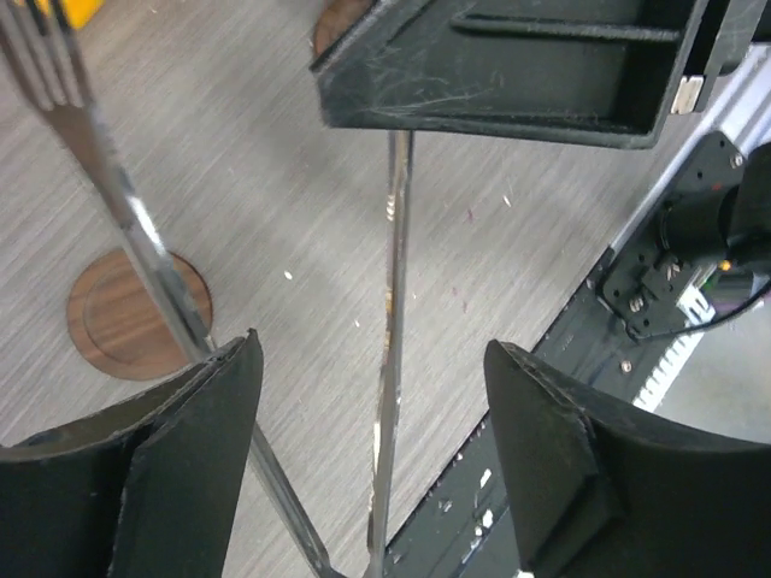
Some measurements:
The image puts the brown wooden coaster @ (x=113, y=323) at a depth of 31.0cm.
